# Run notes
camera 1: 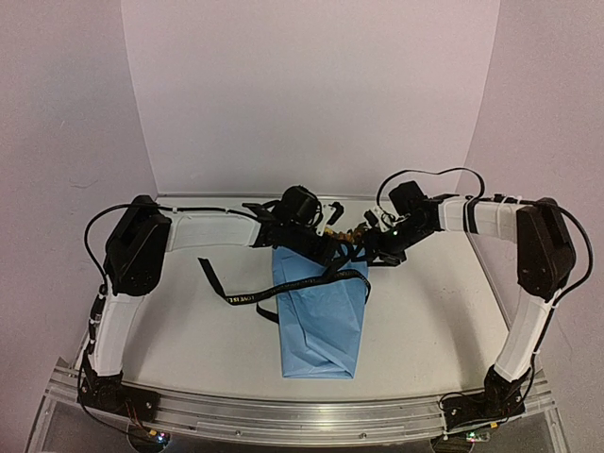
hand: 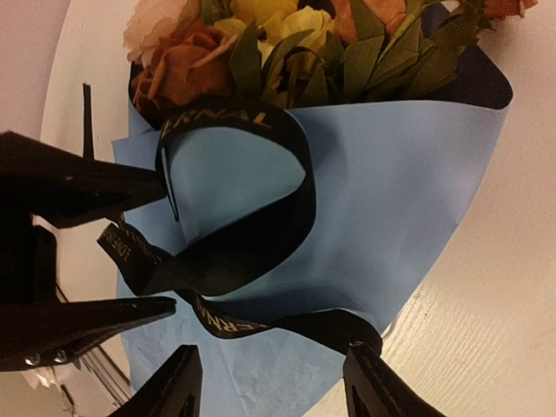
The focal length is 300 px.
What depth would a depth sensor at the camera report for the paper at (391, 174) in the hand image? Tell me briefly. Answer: Maybe 11.4 centimetres.
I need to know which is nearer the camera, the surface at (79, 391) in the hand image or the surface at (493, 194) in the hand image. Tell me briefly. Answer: Looks like the surface at (493, 194) in the hand image.
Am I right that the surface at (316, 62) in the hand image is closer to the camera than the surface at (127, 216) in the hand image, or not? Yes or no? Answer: yes
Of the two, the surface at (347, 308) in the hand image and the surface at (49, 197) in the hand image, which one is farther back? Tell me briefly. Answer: The surface at (347, 308) in the hand image, it's more distant.
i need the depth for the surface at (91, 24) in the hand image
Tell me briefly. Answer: About 36.2 centimetres.
